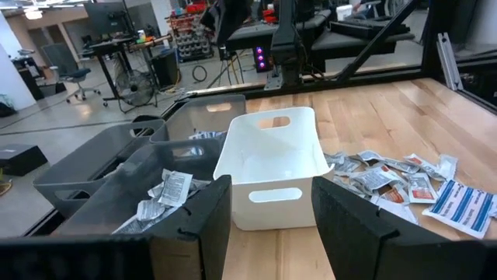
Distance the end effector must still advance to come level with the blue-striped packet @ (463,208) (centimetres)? 14.7 cm
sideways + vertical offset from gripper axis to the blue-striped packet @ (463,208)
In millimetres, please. 233 mm right; 113 mm down
